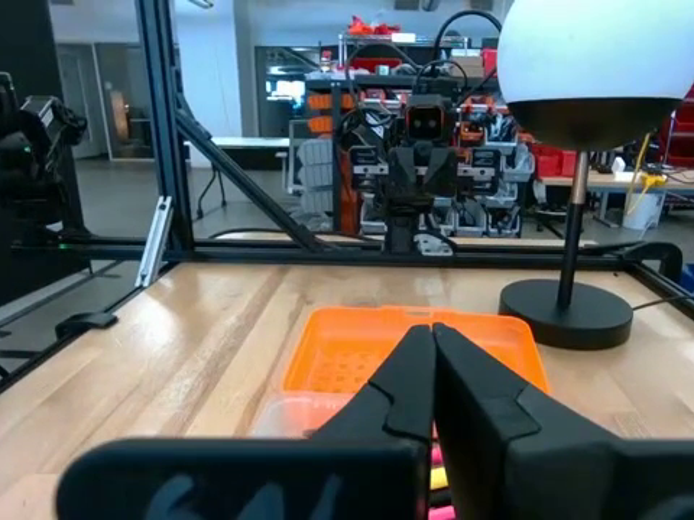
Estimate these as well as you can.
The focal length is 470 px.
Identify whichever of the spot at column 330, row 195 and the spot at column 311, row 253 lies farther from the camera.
The spot at column 330, row 195.
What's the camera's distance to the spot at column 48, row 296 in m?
2.78 metres.
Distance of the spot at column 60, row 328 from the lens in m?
0.55 metres.
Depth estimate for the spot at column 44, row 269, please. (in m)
2.93 metres.
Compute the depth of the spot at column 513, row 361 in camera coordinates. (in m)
0.43 metres.
